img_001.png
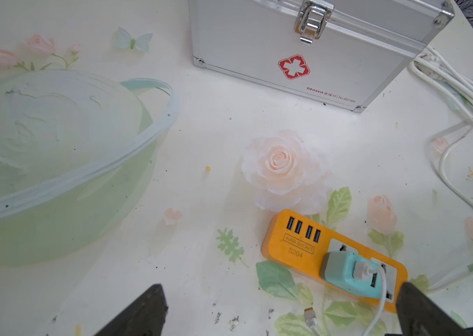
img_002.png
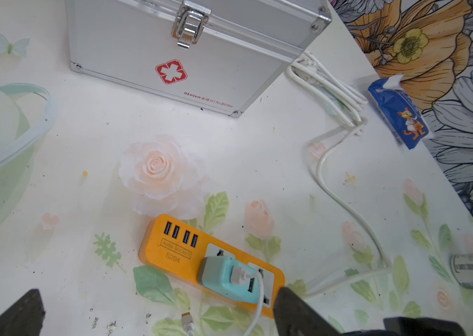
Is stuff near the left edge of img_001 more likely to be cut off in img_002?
Yes

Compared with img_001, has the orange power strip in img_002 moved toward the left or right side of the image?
Left

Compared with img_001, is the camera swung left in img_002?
No

